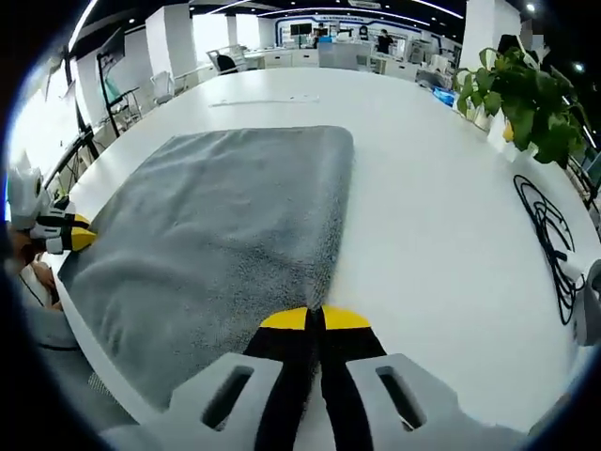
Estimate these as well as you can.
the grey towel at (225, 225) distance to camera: 0.158m
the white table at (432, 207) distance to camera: 0.188m
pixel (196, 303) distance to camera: 0.118m
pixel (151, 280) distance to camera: 0.124m
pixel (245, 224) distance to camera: 0.159m
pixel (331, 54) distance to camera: 1.731m
